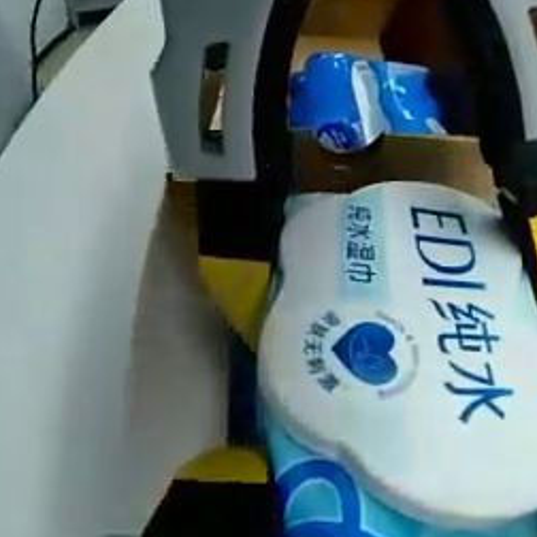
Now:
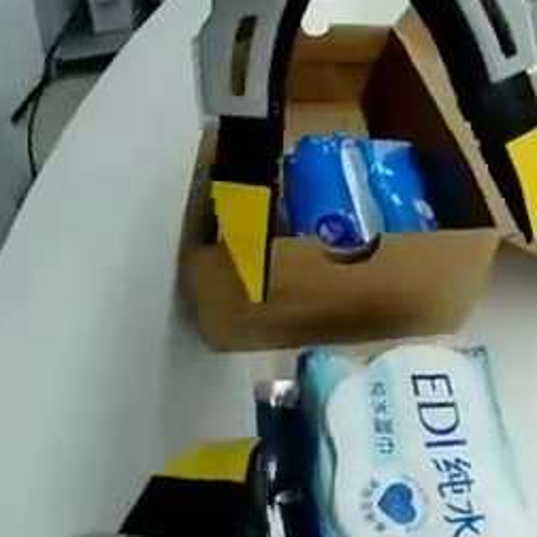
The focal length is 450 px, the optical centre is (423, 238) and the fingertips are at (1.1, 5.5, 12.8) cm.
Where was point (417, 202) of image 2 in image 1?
[430, 120]
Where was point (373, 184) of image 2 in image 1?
[384, 100]
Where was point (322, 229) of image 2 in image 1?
[324, 135]
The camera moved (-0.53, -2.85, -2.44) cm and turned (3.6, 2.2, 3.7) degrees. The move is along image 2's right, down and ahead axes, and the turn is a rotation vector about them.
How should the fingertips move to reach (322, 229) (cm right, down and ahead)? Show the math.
Match in image 1: (324, 135)
Lens distortion: small
Without the rotation = (324, 135) rotated by (-3.6, -2.2, -3.7) degrees = (301, 171)
Disparity in y = 171 - 229 = -58 px
Pixels from centre = 171 - 238 = -67 px
Depth = (focal length * move down - pixels from centre * move ahead) / disparity = (450 * (-2.85) - (-67) * (-2.44)) / (-58) = (-1282.5 - 163.48) / (-58) = -1445.98 / (-58) = 24.9 cm
Right of the camera = (x - centre x) * depth / focal length = (322 - 423) * 24.9 / 450 = -5.6 cm
Down from the camera = (y - centre y) * depth / focal length = (229 - 238) * 24.9 / 450 = -0.5 cm
From the fingertips = (right, down, depth) - fingertips = (-5.6, -0.5, 24.9) - (1.1, 5.5, 12.8) = (-6.7, -6.0, 12.1) cm
Between the fingers? no
